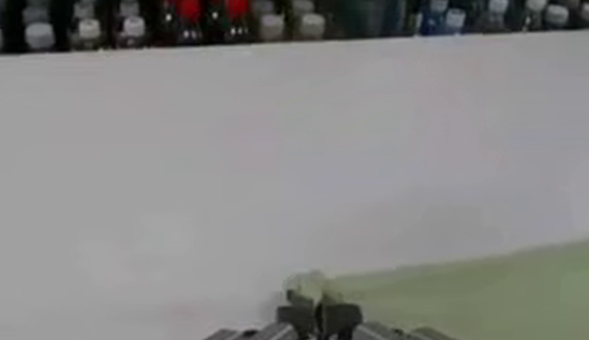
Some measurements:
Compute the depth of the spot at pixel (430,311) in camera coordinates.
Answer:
23.9 cm
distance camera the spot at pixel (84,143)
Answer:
30.5 cm
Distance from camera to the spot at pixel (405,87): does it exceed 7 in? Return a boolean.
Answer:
True
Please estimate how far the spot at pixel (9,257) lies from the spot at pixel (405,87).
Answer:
24.9 cm
